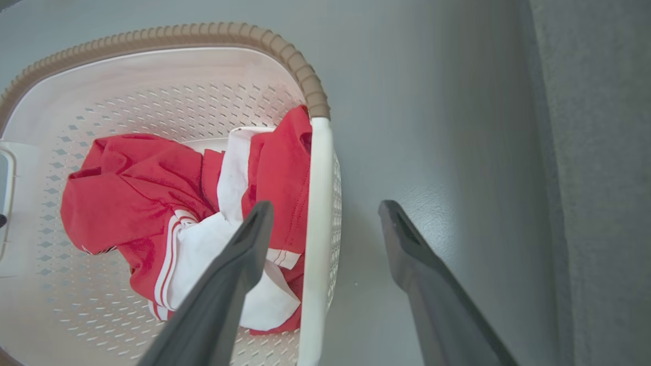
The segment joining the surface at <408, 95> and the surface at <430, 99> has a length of 22 mm.
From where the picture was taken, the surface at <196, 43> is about 175 mm away.
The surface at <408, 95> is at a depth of 280 mm.
